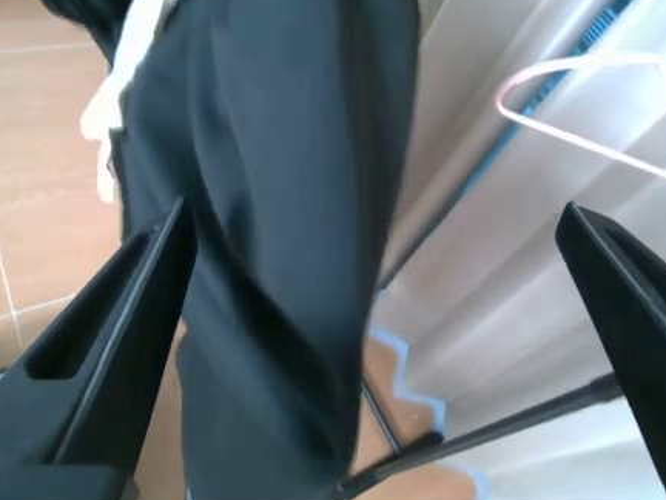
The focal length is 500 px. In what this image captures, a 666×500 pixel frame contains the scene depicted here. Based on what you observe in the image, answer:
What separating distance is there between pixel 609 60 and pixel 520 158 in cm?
19.6

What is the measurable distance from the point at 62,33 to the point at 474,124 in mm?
1397

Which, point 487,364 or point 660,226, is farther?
point 487,364

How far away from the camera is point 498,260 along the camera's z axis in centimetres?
94.6

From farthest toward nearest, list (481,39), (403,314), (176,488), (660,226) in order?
1. (403,314)
2. (176,488)
3. (481,39)
4. (660,226)

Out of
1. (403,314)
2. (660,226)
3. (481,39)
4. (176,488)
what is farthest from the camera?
(403,314)

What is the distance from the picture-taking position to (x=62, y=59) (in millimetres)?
1498

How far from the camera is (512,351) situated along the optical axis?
0.961 metres

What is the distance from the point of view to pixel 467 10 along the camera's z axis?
2.546ft

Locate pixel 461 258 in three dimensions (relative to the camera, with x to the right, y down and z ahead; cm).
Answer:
(26.0, 1.7, 99.8)

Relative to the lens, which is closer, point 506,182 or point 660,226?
point 660,226

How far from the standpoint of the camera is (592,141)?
2.297 ft

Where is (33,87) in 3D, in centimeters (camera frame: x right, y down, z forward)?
(-85.5, -46.5, 140.5)

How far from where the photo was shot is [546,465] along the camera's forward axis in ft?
3.283

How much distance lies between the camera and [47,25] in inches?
60.91

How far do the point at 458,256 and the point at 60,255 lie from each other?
917mm

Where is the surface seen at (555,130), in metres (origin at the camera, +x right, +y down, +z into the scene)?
(0.327, -0.175, 0.716)

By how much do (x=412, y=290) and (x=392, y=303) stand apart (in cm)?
8.7

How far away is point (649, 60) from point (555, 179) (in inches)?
8.61

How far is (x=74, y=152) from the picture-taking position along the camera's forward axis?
1.340 metres

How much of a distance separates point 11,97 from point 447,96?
47.28 inches

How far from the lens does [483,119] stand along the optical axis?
0.805m

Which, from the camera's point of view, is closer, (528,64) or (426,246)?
(528,64)
